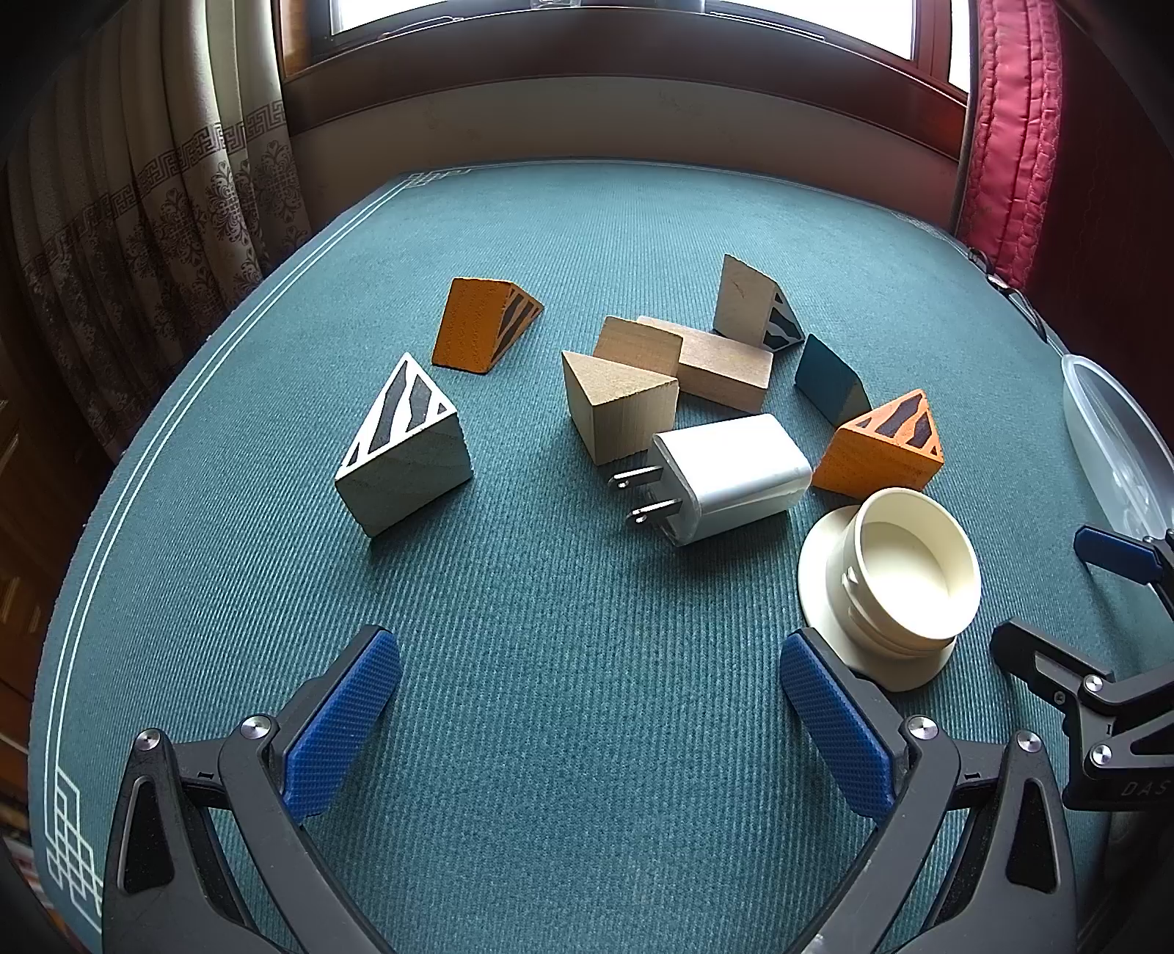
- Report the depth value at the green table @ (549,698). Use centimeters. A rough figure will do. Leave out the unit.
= 10
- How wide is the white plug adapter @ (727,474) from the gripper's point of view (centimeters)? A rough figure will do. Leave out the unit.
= 3
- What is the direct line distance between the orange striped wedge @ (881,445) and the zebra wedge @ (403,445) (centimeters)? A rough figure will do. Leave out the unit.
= 14
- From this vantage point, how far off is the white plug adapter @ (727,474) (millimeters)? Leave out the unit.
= 118
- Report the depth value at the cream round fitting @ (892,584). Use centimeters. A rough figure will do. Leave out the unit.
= 11
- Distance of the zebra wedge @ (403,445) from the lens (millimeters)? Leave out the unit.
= 117
